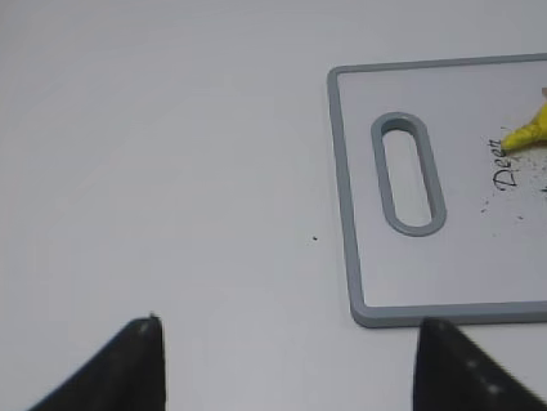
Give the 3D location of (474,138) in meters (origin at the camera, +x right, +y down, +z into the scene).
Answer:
(0.141, -0.047, 0.444)

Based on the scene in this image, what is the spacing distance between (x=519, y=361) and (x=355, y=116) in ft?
0.670

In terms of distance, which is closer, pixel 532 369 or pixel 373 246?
pixel 532 369

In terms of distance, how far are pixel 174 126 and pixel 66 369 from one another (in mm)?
196

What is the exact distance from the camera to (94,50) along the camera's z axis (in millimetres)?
540

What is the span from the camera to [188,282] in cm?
39.4

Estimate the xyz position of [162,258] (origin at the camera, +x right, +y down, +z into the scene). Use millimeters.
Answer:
(-71, 34, 406)

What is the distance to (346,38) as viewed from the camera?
1.739 feet

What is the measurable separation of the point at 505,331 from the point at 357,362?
0.087 meters

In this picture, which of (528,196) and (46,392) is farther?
(528,196)

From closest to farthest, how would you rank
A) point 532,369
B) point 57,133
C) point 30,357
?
1. point 532,369
2. point 30,357
3. point 57,133

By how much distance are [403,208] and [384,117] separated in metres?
0.082

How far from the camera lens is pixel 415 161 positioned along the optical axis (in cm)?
43.8

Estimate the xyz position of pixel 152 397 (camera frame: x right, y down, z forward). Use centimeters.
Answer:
(-2.1, 3.3, 10.9)

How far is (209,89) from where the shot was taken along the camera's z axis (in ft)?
1.645

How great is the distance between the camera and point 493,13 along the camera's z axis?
0.537 meters

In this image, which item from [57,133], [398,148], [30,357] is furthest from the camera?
[57,133]

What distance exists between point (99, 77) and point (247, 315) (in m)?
0.254

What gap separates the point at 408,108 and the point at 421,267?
137mm

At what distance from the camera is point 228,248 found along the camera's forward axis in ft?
1.337

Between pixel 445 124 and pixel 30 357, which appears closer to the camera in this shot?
pixel 30 357

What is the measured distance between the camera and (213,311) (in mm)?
380

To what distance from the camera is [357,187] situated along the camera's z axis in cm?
42.3
